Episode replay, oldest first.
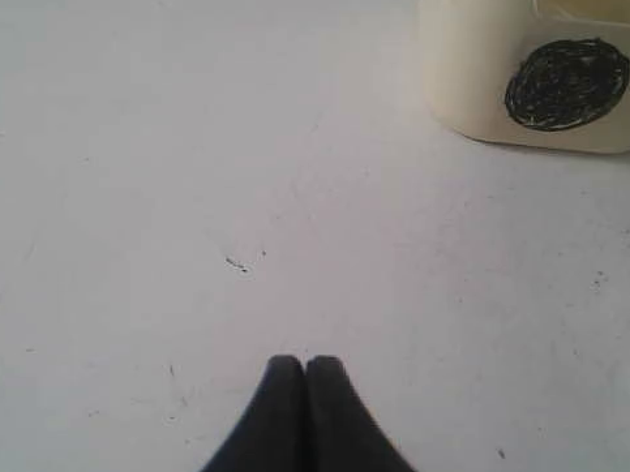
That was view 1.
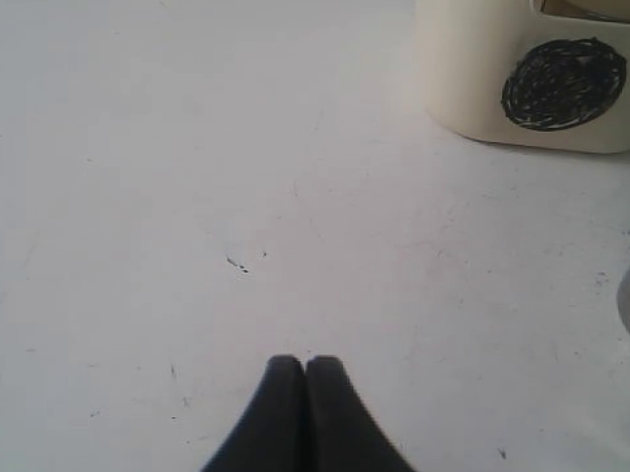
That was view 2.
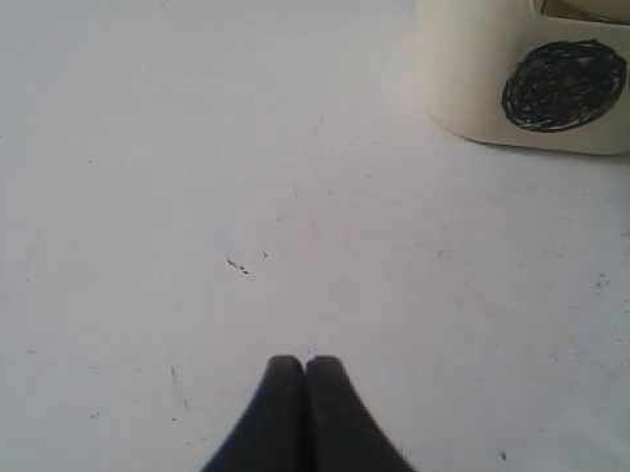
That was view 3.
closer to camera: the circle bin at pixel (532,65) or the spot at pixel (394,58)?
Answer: the circle bin at pixel (532,65)
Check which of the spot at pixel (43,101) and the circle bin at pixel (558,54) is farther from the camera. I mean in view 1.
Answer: the spot at pixel (43,101)
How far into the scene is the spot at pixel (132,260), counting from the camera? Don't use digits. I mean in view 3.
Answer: three hundred six millimetres
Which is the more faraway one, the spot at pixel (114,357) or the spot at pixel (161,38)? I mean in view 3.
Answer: the spot at pixel (161,38)
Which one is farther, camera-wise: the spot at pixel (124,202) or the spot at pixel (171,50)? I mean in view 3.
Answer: the spot at pixel (171,50)
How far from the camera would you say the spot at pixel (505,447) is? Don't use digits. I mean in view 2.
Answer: two hundred fifty-two millimetres
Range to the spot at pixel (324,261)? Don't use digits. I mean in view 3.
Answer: three hundred nineteen millimetres
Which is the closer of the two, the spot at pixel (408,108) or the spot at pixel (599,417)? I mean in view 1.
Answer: the spot at pixel (599,417)
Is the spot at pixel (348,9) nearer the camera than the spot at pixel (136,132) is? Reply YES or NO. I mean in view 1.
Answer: NO
